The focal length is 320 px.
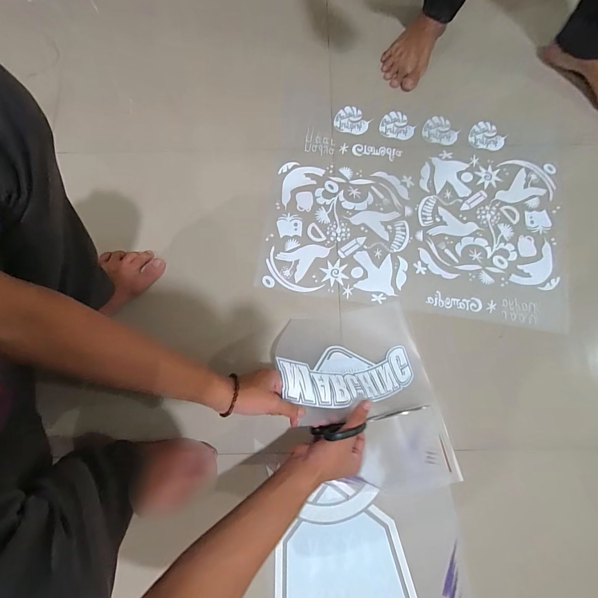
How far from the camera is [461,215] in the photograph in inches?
25.35

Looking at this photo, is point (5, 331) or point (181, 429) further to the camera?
point (181, 429)

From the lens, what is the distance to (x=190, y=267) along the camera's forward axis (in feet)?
2.07

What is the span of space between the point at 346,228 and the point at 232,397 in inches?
15.50

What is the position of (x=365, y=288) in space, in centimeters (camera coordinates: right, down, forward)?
(12.8, -2.1, 61.7)

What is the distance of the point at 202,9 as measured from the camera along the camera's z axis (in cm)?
87.7

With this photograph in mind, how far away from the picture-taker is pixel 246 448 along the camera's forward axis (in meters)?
0.56

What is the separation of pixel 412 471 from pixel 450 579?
0.18m

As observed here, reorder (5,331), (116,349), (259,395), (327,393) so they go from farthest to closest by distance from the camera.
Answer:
(327,393), (259,395), (116,349), (5,331)

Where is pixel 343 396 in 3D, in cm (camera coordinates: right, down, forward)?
(7.0, 15.4, 50.6)

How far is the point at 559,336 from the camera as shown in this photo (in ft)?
2.00

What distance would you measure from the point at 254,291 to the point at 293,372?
0.20 meters

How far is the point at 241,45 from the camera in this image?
0.92 m

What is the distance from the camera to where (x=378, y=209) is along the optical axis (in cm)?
64.7

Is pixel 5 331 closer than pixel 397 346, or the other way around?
pixel 5 331

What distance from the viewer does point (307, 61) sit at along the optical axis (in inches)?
33.73

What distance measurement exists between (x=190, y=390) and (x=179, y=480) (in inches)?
9.80

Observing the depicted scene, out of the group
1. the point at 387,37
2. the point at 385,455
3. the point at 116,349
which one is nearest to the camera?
the point at 116,349

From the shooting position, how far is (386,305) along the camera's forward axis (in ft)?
2.00

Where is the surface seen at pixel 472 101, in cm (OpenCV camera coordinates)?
(37.2, -42.3, 68.4)

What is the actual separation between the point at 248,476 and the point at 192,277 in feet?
1.23

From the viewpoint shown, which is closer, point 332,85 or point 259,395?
point 259,395

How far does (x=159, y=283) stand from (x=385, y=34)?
73.3cm
